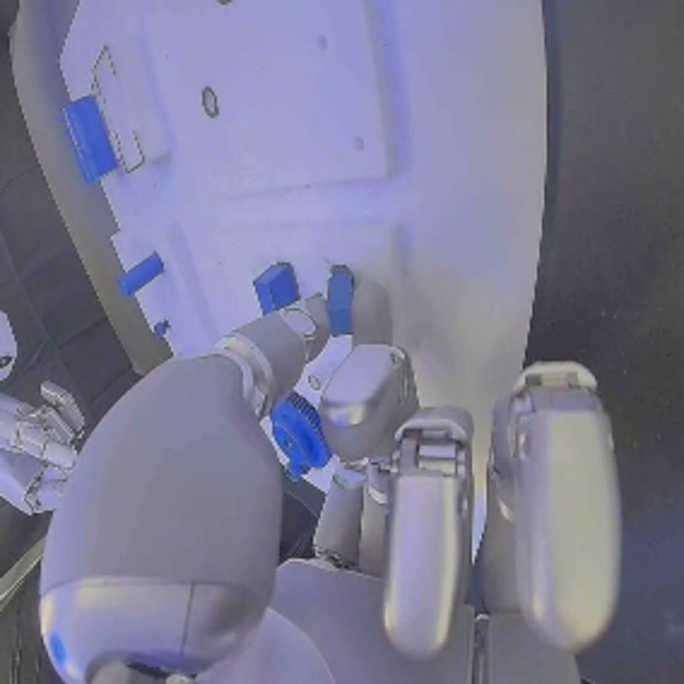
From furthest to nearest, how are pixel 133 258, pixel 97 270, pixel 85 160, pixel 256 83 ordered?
pixel 97 270 → pixel 133 258 → pixel 85 160 → pixel 256 83

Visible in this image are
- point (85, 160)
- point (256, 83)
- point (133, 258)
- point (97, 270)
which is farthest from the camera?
point (97, 270)

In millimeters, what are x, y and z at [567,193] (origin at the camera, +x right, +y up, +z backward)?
(70, 38, -87)

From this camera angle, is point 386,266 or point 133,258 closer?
point 386,266

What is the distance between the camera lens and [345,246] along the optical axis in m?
0.138

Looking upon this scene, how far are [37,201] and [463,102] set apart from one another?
121.9 cm

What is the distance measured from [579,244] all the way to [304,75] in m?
0.105

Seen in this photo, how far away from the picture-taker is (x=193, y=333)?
0.285 meters

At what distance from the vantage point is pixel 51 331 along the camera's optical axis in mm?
855

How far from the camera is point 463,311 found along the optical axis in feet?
0.410

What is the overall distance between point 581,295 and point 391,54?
0.089 m

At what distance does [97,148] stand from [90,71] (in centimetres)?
5.7

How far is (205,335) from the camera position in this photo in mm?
272

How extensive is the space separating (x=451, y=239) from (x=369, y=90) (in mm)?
50

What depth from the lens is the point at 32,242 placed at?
0.735 metres

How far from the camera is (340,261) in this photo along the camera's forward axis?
142mm

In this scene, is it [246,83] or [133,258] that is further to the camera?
[133,258]

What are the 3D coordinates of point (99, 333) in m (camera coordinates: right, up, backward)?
(-0.927, 0.045, -1.040)

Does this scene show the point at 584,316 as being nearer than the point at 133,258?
Yes

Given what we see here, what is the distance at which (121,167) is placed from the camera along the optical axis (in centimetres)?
23.8

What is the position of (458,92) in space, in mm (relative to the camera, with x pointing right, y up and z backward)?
(37, 61, -88)

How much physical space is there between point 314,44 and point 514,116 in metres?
0.068

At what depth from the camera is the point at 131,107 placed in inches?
6.23
